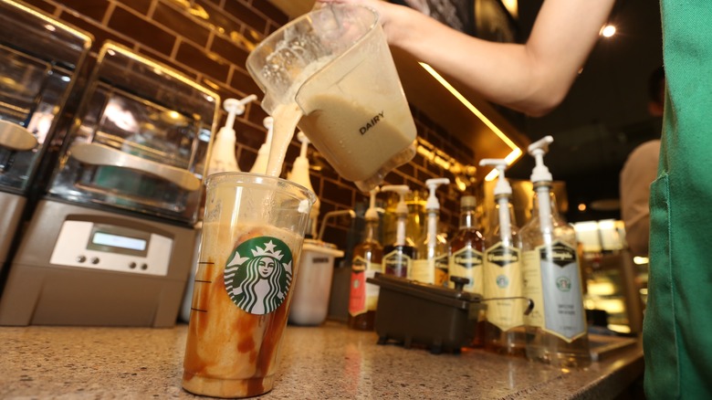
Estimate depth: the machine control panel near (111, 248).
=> About 55.5 cm.
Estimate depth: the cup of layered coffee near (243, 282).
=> About 31.6 cm.
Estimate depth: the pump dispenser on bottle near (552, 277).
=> About 57.5 cm.
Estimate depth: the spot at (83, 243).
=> About 53.3 cm.
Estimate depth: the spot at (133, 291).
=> About 56.1 cm.
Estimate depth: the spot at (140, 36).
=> About 79.4 cm.
